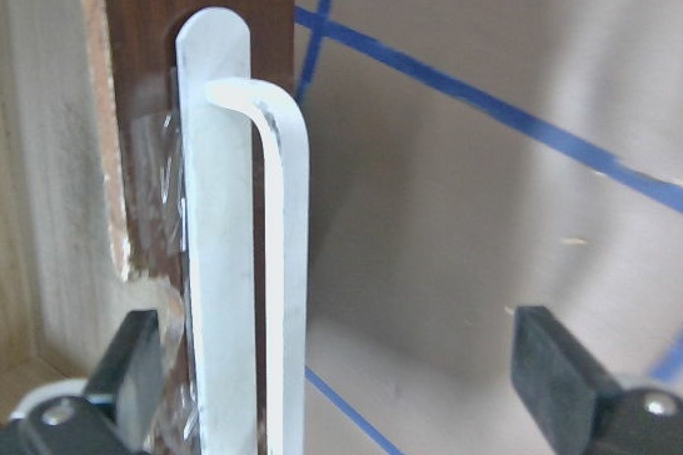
Work out how far the gripper fingertips are from the long white bar handle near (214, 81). Tell me briefly.
7.5 cm.

